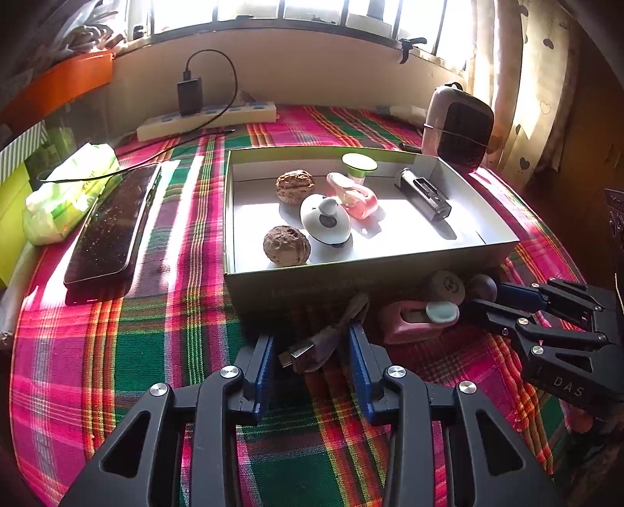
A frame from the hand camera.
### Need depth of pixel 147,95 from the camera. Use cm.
About 32.7 centimeters.

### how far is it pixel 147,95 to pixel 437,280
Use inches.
About 23.8 inches.

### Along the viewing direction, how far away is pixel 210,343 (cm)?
About 12.0 centimeters.

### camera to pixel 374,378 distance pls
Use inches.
About 3.0 inches.

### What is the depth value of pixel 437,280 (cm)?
About 14.1 centimeters.

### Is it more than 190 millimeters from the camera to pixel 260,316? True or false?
False.

